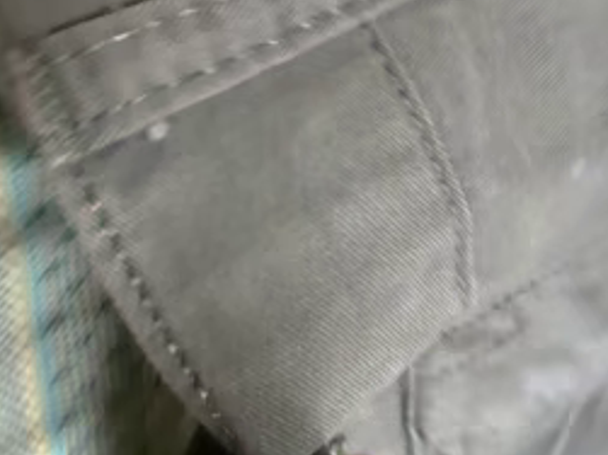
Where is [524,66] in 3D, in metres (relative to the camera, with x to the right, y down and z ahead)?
(0.049, -0.037, 0.178)

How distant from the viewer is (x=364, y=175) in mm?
165

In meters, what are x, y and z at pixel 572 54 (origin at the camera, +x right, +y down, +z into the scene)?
(0.062, -0.041, 0.184)

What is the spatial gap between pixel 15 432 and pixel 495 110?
0.395 ft

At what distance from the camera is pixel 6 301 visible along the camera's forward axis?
0.440 feet

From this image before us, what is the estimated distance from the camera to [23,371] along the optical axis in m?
0.141

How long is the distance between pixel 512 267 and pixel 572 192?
0.080ft

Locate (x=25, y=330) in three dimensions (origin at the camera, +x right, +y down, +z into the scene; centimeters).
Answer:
(-4.9, 1.8, 13.8)

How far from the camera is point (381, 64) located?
0.518 feet

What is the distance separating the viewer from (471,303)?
198mm

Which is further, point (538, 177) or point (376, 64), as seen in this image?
point (538, 177)

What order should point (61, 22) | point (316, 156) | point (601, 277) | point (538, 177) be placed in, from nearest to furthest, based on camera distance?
point (61, 22)
point (316, 156)
point (538, 177)
point (601, 277)

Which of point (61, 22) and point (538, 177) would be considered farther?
point (538, 177)

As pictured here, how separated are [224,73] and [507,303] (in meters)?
0.104

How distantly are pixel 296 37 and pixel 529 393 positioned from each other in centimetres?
12.6

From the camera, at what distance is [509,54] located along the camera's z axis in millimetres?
175

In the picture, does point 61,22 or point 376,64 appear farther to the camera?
point 376,64

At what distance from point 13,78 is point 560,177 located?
0.133m

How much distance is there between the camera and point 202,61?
0.444 feet

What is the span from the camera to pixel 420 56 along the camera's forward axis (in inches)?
6.40

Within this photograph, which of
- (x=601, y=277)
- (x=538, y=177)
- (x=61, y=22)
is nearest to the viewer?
(x=61, y=22)

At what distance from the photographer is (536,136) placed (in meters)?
0.188
